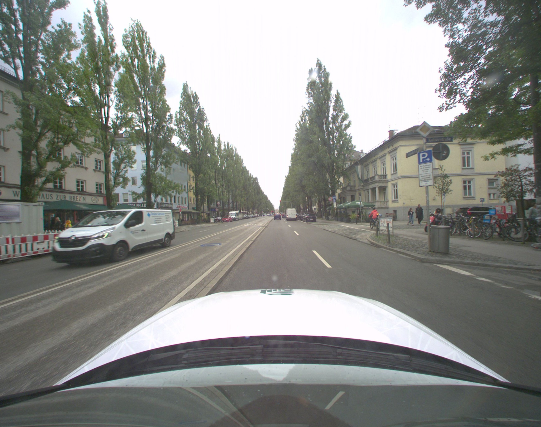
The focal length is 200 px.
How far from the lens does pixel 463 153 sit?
25.7 meters

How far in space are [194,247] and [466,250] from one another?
34.2 ft

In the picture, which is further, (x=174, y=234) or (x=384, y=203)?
(x=384, y=203)

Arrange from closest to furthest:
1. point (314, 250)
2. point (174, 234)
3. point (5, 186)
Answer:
point (314, 250), point (174, 234), point (5, 186)

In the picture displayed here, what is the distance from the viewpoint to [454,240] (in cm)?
896

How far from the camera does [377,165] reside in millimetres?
32185

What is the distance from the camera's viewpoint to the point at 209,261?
624cm

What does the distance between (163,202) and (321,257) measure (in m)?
40.4

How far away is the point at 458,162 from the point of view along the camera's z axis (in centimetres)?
2576

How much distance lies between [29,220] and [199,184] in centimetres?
3302

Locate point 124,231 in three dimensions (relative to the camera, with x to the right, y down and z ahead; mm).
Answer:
(-5611, 698, 7586)

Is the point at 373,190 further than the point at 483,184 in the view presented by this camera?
Yes

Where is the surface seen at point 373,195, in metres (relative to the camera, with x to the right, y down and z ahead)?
(16.59, -2.81, 33.79)

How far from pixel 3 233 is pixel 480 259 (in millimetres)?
17230

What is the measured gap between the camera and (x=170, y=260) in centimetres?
641

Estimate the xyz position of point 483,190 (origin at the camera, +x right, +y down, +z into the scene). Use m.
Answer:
(26.49, -2.75, 25.67)

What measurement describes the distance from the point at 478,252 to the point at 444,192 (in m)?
19.0

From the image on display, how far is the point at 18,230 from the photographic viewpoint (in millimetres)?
8832

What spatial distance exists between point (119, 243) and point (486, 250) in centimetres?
1292

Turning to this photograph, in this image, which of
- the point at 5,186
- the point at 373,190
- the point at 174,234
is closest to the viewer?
the point at 174,234

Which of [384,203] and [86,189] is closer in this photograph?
[86,189]

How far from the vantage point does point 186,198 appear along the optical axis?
4984cm

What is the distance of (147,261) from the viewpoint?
6.49m
